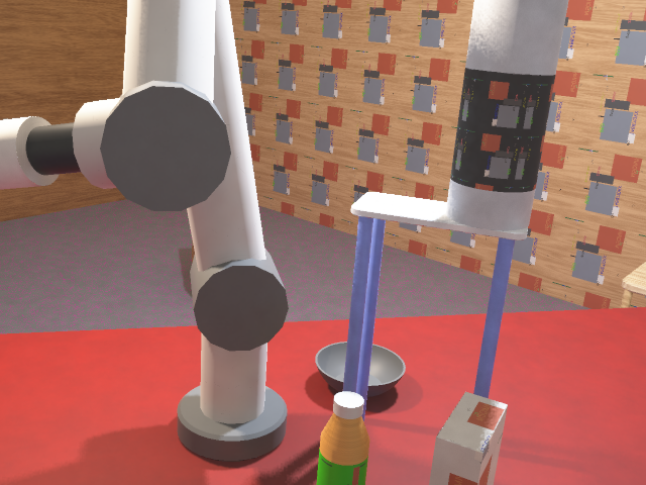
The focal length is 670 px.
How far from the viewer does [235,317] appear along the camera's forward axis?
29.20 inches

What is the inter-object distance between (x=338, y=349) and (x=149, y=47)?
1.890 ft

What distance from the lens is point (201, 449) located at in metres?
0.789

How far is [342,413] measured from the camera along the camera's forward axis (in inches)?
25.89

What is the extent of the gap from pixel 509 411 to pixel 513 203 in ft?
1.265

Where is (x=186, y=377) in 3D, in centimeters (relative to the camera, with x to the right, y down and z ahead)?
(-19.7, 19.4, 96.5)

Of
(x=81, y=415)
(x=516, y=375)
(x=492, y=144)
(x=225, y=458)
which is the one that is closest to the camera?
(x=492, y=144)

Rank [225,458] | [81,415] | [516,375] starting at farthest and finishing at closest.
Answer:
[516,375] > [81,415] > [225,458]

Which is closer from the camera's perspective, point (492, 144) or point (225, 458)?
point (492, 144)

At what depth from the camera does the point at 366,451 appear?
2.206 ft

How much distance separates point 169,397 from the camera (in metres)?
0.911

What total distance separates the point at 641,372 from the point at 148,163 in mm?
889

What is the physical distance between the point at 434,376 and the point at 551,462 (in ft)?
0.742

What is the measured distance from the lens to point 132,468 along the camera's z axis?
30.15 inches

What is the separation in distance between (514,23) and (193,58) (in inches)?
11.69

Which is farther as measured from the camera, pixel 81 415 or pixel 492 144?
pixel 81 415

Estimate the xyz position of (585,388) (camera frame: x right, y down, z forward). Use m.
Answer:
(0.396, 0.220, 1.024)

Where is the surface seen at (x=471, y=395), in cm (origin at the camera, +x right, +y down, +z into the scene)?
(13.7, 14.1, 62.6)

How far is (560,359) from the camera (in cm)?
111.0

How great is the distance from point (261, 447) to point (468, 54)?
49.8 cm

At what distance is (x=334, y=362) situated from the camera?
3.303 feet

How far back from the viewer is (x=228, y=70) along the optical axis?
0.681 metres
